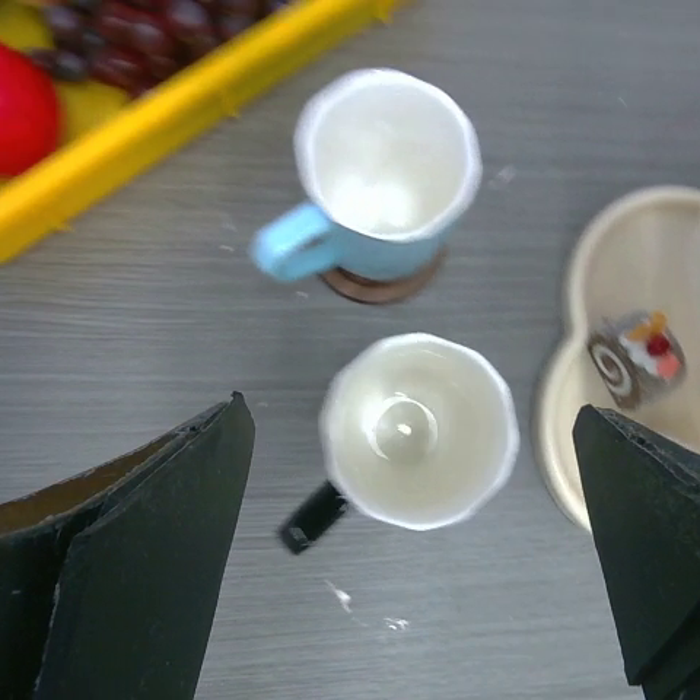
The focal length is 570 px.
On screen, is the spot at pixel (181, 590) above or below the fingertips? below
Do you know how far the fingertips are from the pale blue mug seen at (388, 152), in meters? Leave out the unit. 0.195
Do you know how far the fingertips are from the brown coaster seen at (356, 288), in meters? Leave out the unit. 0.225
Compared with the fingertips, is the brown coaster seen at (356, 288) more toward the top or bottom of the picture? top
